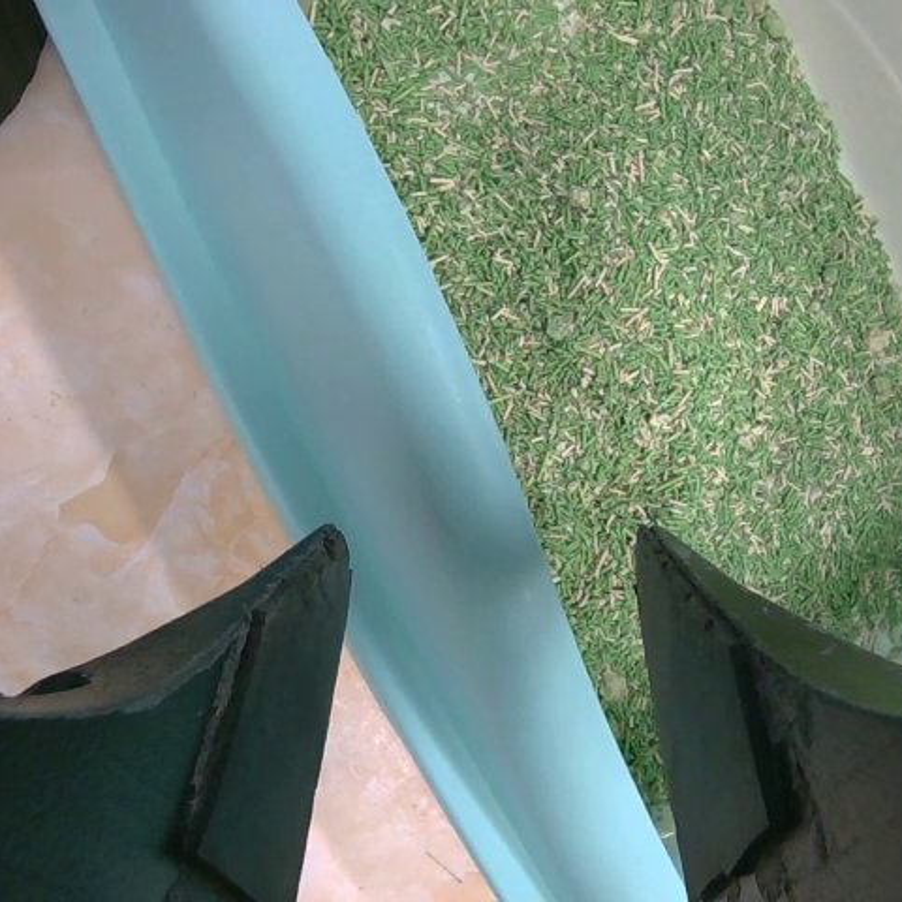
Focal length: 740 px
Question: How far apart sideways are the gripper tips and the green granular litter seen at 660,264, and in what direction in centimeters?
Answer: 6.8 cm to the right.

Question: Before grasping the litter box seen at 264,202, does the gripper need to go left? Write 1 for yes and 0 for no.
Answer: 1

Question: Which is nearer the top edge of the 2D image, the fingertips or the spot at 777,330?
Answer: The spot at 777,330 is nearer the top of the 2D image than the fingertips.

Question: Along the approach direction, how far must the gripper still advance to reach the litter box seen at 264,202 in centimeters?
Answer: Around 5.2 cm forward.

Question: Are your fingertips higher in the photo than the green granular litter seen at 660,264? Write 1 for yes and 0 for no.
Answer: 0.

